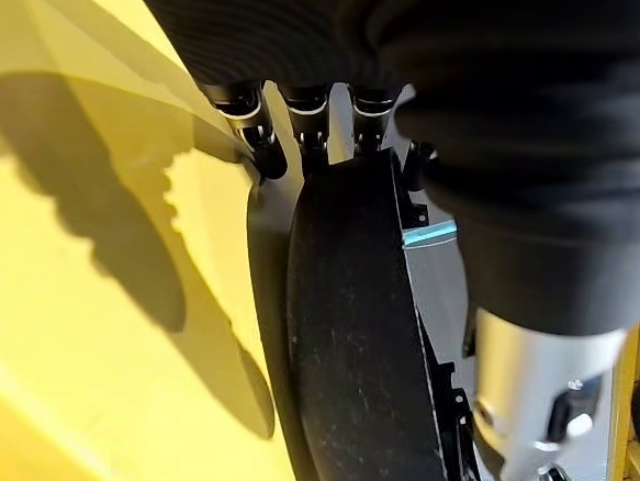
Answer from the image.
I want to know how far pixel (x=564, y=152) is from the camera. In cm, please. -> 4.6cm
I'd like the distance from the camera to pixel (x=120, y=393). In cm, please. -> 7.0cm
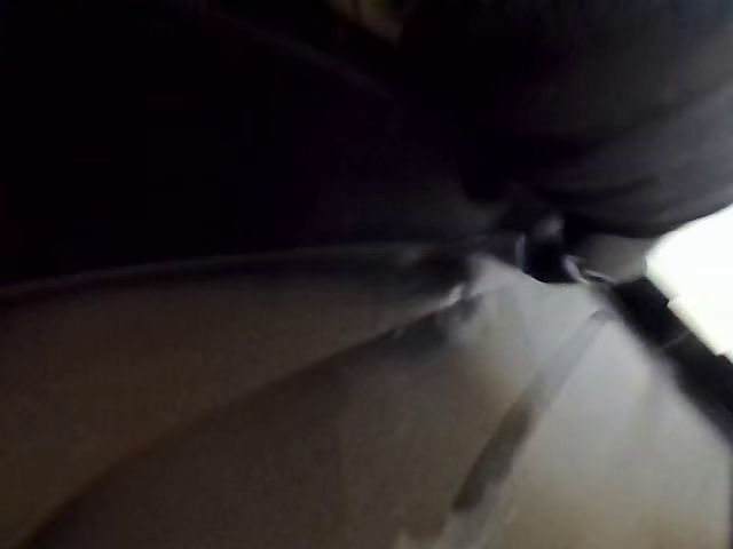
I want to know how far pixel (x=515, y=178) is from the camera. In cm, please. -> 9.1cm
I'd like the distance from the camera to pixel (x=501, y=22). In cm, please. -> 8.2cm
